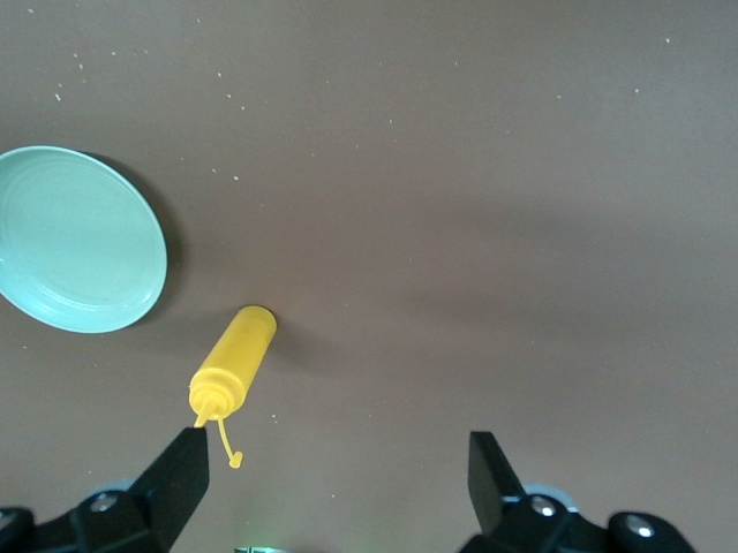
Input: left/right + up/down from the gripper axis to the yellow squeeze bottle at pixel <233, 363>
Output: 10.9 cm to the left / 4.1 cm down
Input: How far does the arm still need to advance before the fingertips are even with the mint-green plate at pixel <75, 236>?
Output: 31.8 cm
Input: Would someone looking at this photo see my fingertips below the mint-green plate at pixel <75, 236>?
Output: yes
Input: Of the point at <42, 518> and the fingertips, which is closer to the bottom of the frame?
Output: the point at <42, 518>
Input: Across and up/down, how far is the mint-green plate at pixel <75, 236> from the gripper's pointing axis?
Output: 30.1 cm to the left / 6.8 cm up
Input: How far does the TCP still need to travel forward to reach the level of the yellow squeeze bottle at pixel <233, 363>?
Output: 22.5 cm
